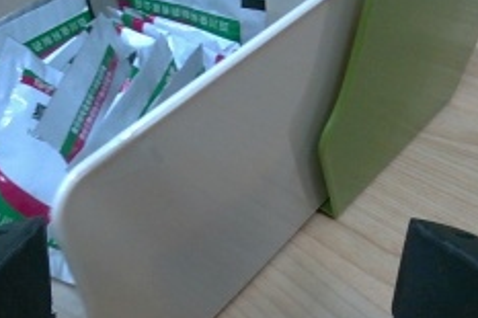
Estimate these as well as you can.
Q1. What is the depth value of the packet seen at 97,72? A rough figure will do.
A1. Approx. 6 inches

